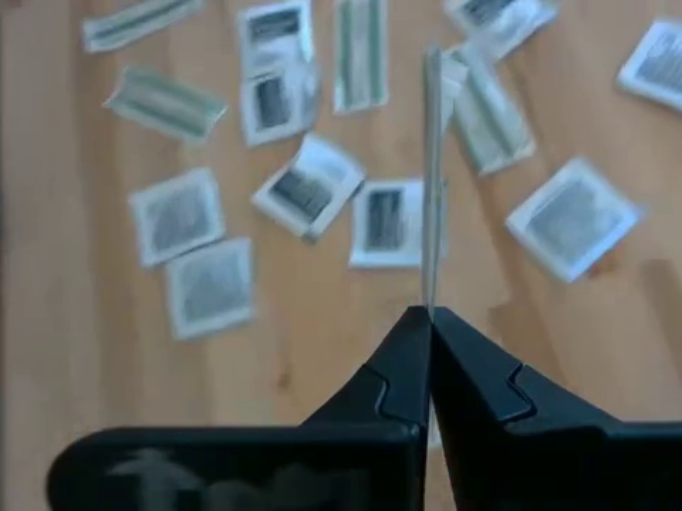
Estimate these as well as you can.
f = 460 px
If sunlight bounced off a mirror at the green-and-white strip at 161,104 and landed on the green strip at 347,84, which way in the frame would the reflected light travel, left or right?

right

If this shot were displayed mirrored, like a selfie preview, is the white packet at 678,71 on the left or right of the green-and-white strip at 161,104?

left

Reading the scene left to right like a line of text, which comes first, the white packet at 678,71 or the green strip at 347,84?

the green strip

